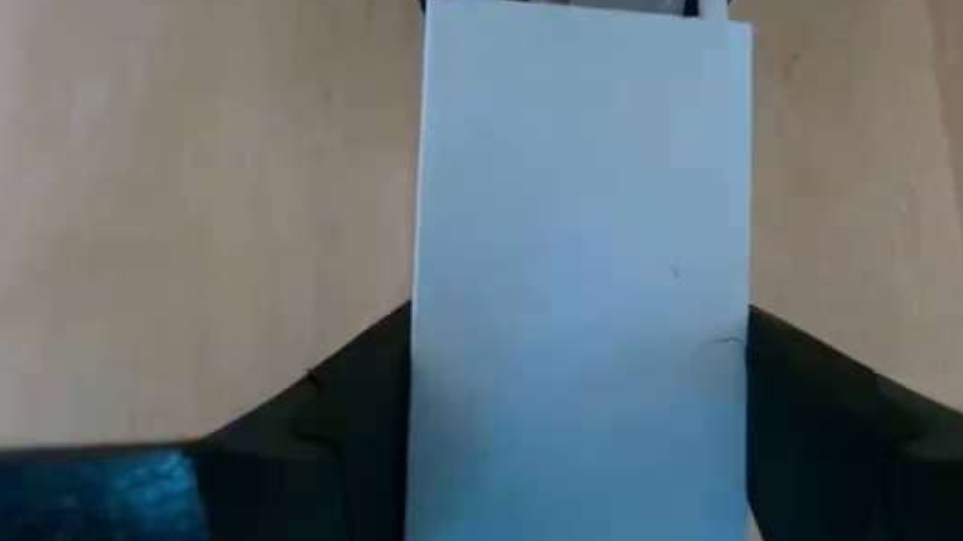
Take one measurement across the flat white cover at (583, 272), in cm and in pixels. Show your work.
True size ≈ 4.9 cm
Edge pixels: (415, 270), (748, 274)
Apparent size = √((748 - 415)² + (274 - 270)²) = 333 px
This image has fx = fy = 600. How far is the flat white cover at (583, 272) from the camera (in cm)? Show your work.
Distance from the camera = focal length × true size / apparent size = 600 × 4.9 / 333 = 8.8 cm
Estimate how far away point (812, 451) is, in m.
0.078
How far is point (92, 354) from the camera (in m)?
0.127
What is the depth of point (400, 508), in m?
0.086
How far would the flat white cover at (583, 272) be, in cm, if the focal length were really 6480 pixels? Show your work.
Distance from the camera = focal length × true size / apparent size = 6480 × 4.9 / 333 = 95.4 cm
